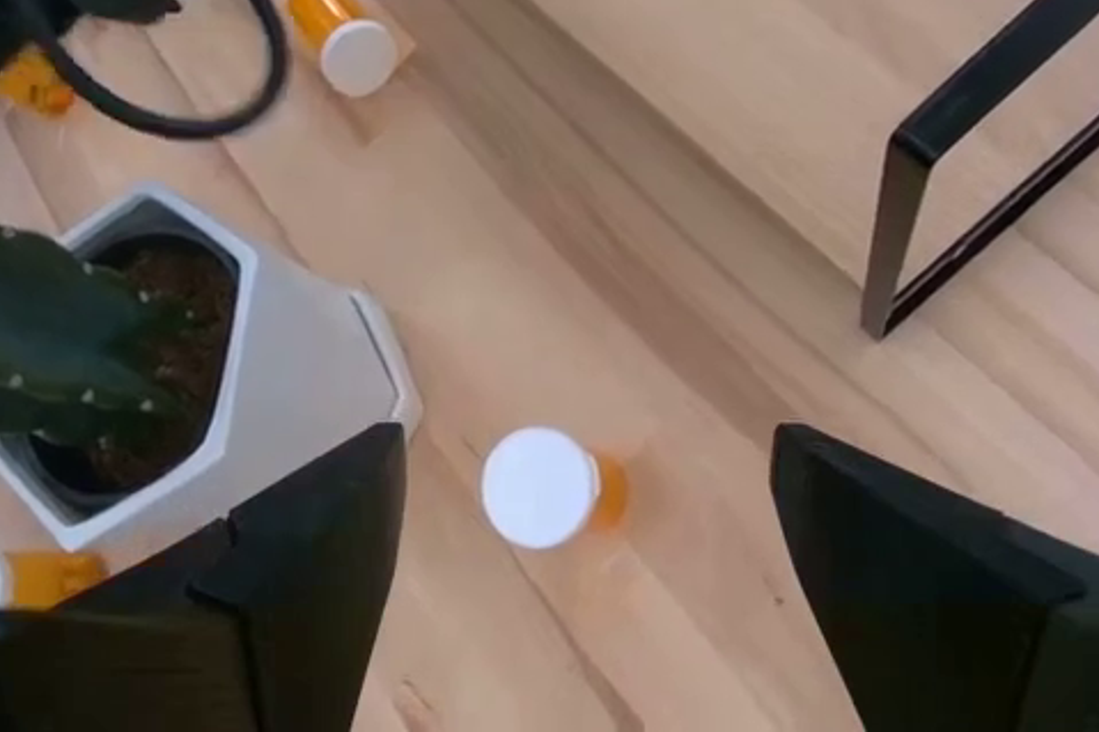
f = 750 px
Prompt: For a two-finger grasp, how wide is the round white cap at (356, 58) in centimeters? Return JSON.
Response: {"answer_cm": 4.4}

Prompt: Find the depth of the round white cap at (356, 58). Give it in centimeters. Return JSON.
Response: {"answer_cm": 43.0}

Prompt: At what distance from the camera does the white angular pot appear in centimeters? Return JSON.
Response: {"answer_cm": 30.9}

